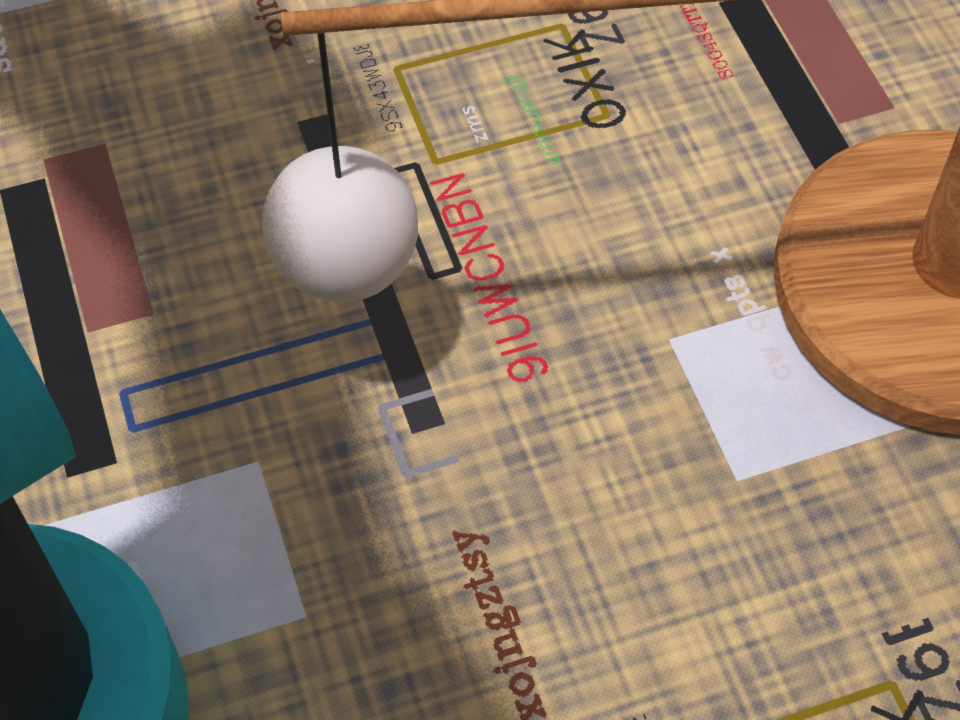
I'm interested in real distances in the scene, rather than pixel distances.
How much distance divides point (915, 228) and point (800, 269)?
0.123ft

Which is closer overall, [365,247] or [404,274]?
[365,247]

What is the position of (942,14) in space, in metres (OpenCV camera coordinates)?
(0.151, -0.113, 0.526)

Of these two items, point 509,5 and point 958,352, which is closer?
point 509,5

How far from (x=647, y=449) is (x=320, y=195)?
0.117m

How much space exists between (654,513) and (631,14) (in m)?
0.181

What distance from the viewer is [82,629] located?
369 millimetres

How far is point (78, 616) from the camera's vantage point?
36.7cm

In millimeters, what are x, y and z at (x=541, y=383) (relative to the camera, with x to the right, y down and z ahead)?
(17, 7, 452)

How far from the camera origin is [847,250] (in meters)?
0.459

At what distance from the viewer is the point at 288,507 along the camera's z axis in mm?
432

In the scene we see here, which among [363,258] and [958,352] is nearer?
[363,258]

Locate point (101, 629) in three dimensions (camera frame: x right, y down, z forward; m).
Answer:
(-0.088, 0.063, 0.376)

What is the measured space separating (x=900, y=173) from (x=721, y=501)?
0.117 metres

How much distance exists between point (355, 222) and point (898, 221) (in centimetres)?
16.7

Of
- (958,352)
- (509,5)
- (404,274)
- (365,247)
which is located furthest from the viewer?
(404,274)

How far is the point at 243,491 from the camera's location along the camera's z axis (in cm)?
43.5

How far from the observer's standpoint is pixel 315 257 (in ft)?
1.297

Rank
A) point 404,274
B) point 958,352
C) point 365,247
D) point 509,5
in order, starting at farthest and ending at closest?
point 404,274 → point 958,352 → point 365,247 → point 509,5

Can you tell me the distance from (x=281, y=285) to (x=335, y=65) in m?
0.086

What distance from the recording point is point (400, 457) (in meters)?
0.440

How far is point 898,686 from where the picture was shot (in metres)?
0.405

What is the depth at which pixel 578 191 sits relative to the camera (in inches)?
19.22
